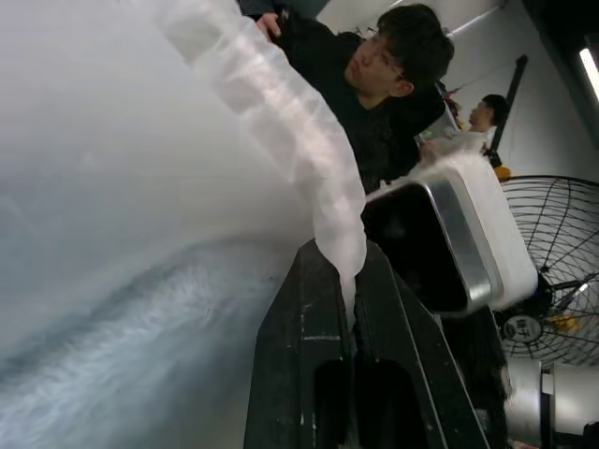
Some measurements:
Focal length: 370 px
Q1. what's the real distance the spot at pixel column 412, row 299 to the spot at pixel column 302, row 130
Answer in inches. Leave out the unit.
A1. 1.6

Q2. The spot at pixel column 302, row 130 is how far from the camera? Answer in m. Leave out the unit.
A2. 0.077

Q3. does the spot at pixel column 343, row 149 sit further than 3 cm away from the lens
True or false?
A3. true

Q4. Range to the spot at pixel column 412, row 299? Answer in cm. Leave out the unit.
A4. 6.7

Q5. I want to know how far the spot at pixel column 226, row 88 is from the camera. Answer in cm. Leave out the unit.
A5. 8.4

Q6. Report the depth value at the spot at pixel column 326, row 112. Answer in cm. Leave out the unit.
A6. 7.7

